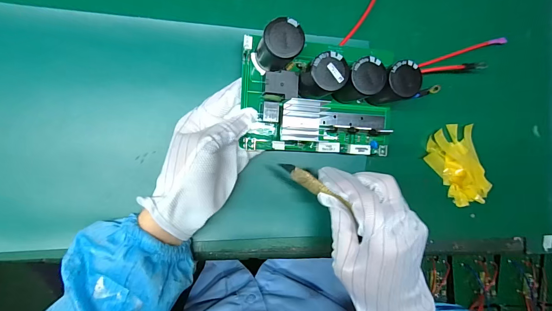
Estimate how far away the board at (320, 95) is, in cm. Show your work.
Edges: (241, 83), (422, 83)
Physical size ≈ 16.9 cm
Apparent size = 422 - 241 = 181 px
Focal length ≈ 320 px
Distance from the camera = focal length × physical size / apparent size = 320 × 16.9 / 181 = 29.9 cm
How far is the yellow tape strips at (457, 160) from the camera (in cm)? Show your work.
Edges: (440, 128), (465, 207)
Physical size ≈ 9.5 cm
Apparent size = √((465 - 440)² + (207 - 128)²) = 83 px
Distance from the camera = focal length × physical size / apparent size = 320 × 9.5 / 83 = 36.6 cm
